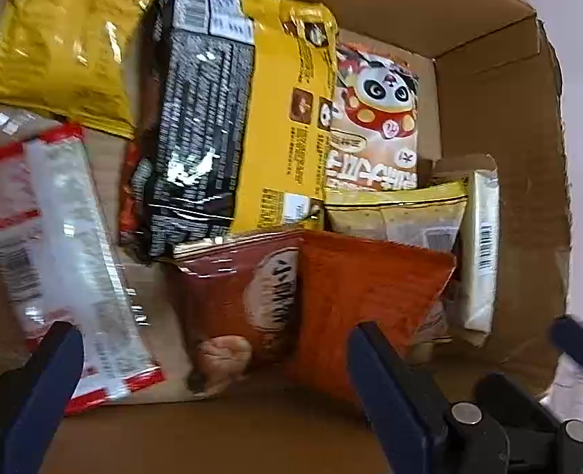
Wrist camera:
Query: Camera-to-yellow bag near 64,37 range? Use cm. Round it. Answer in JSON.
Result: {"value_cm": 15}
Query: Which of the orange bag near 356,295 and pixel 431,215 is at the greater distance from the camera? Answer in JSON.
Result: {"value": "pixel 431,215"}
Query: Is the gap between the camera and the white packet near 480,254 smaller than 10 centimetres? Answer in JSON.
Result: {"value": false}
Query: From where this photo was taken, how far away is the panda packet near 376,107? Use cm. Round it. Answer in JSON.
Result: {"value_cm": 25}
Query: depth of the brown packet near 245,303
Use cm. Round it. Answer in JSON.
Result: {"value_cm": 21}
